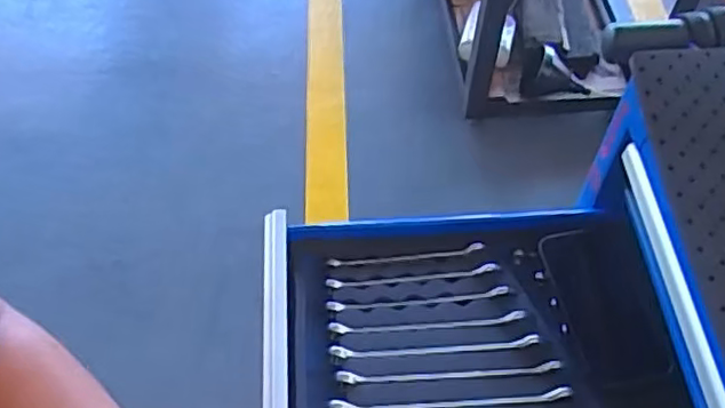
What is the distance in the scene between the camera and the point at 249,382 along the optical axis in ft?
5.273

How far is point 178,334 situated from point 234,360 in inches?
5.96

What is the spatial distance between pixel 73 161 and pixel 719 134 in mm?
1647

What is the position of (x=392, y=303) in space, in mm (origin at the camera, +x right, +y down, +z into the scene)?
(27, 92, 651)

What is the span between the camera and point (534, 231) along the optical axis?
27.64 inches

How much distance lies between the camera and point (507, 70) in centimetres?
209.8

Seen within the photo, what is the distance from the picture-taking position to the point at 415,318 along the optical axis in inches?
25.28

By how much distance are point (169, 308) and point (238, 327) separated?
178mm

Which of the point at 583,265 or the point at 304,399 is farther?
the point at 583,265

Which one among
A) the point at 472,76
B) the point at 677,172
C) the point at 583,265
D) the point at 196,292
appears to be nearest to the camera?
the point at 677,172

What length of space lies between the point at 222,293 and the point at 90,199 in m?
0.440

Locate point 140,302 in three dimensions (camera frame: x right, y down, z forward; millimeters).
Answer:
(-535, 237, 1669)

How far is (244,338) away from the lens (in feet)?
5.356

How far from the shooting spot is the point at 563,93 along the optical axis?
203.0cm

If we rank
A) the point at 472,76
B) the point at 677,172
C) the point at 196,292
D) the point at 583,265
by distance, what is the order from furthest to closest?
the point at 472,76
the point at 196,292
the point at 583,265
the point at 677,172

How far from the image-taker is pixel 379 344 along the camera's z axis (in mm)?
626

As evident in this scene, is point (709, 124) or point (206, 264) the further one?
point (206, 264)

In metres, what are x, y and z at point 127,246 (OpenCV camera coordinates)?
(-0.575, 0.104, 1.702)

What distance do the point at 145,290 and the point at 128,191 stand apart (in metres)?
0.279

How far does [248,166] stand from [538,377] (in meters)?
1.377

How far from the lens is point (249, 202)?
5.779 ft

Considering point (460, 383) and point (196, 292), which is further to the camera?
point (196, 292)

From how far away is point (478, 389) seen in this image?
605 mm
